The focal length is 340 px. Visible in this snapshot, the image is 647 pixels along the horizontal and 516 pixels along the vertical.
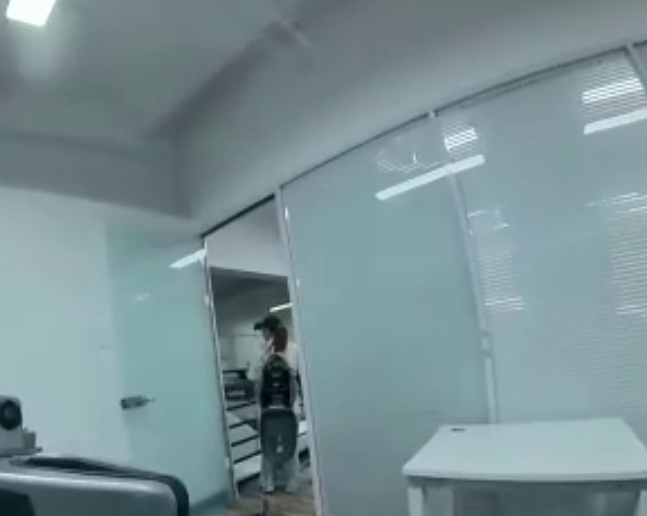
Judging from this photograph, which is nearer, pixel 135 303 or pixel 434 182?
pixel 434 182

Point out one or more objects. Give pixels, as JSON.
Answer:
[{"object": "person", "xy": [275, 380]}]

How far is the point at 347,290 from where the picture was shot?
226.0 centimetres

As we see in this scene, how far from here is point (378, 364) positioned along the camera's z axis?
6.708 feet

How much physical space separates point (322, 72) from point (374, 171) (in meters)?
0.944

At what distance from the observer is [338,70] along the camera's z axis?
2506mm

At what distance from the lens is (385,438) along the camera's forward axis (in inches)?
75.53

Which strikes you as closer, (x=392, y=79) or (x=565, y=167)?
(x=565, y=167)

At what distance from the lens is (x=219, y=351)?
295.8cm

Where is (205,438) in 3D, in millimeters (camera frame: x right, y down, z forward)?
(-1026, 1561, 2559)

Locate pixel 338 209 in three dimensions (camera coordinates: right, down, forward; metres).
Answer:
(0.100, -0.328, 2.387)

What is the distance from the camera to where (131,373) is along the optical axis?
7.316ft

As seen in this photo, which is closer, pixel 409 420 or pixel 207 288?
pixel 409 420

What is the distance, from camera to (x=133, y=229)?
103.99 inches

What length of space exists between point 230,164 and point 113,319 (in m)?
1.654

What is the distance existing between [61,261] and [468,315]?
2.723 meters

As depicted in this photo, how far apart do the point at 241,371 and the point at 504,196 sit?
7.999 feet

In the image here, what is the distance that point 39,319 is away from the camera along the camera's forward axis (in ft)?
6.025
